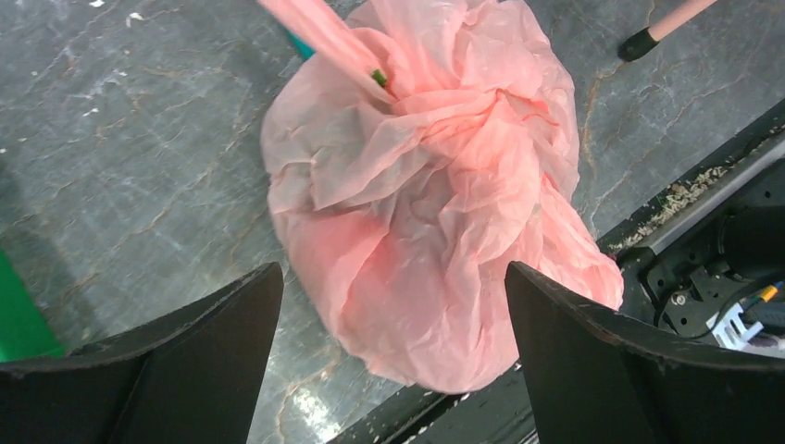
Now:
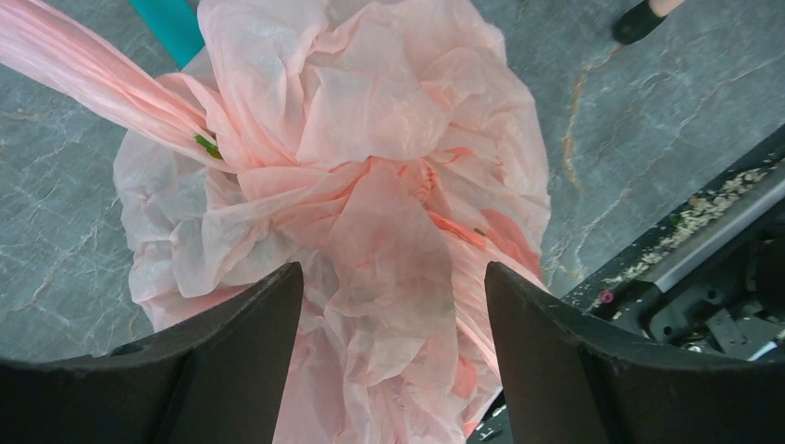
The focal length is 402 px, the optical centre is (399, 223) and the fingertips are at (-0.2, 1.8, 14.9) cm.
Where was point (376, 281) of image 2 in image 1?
[495, 180]
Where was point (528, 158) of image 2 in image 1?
[569, 128]
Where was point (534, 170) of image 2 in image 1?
[572, 138]
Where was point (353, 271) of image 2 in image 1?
[478, 173]
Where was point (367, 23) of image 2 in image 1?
[496, 9]
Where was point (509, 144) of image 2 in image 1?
[560, 116]
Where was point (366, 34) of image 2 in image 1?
[493, 15]
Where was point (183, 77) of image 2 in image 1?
[371, 30]
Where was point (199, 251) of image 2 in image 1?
[345, 163]
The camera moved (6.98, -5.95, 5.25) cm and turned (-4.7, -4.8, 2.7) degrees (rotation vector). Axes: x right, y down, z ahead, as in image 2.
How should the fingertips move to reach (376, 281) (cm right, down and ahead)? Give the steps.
Match in image 1: (495, 180)
Lens distortion: small
With the camera's turn undone = (495, 180) rotated by (4.7, 4.8, -2.7) degrees = (530, 139)
Disparity in x = 530 - 376 = 154 px
Pixels from centre = 530 - 399 = 131 px
Depth = (focal length · move right - pixels from centre · move ahead) / disparity = (402 · 6.98 - 131 · 5.25) / 154 = (2805.96 - 687.75) / 154 = 2118.21 / 154 = 13.8 cm
Right of the camera = (x - centre x) · depth / focal length = (376 - 399) · 13.8 / 402 = -0.8 cm
Down from the camera = (y - centre y) · depth / focal length = (281 - 223) · 13.8 / 402 = 2.0 cm
From the fingertips = (right, down, depth) - fingertips = (-0.8, 2.0, 13.8) - (-0.2, 1.8, 14.9) = (-0.6, 0.2, -1.1) cm
Would closing now pinch that exact spot? yes
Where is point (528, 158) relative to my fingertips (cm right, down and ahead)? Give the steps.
Match in image 1: (569, 128)
Lens distortion: small
With the camera's turn undone = (569, 128) rotated by (4.7, 4.8, -2.7) degrees = (609, 78)
Disparity in x = 609 - 528 = 81 px
Pixels from centre = 609 - 399 = 210 px
Depth = (focal length · move right - pixels from centre · move ahead) / disparity = (402 · 6.98 - 210 · 5.25) / 81 = (2805.96 - 1102.5) / 81 = 1703.46 / 81 = 21.0 cm
Right of the camera = (x - centre x) · depth / focal length = (528 - 399) · 21.0 / 402 = 6.7 cm
Down from the camera = (y - centre y) · depth / focal length = (158 - 223) · 21.0 / 402 = -3.4 cm
From the fingertips = (right, down, depth) - fingertips = (6.7, -3.4, 21.0) - (-0.2, 1.8, 14.9) = (6.9, -5.2, 6.1) cm
Would closing now pinch that exact spot? no
